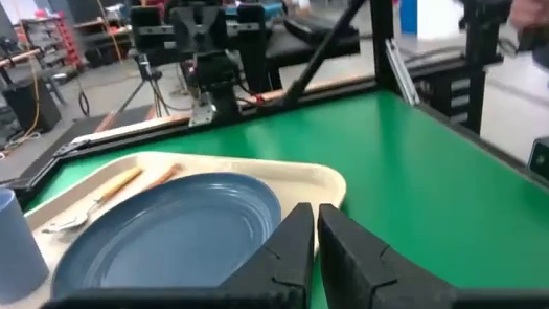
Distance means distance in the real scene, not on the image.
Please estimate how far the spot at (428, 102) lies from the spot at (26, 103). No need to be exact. Somewhere around 4197 mm.
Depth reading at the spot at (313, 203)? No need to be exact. It's about 441 mm away.
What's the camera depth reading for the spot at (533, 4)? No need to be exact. Around 438 mm.
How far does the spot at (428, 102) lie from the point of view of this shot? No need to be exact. The spot at (428, 102) sits about 726 mm away.
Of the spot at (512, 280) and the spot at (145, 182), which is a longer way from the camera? The spot at (145, 182), by depth.
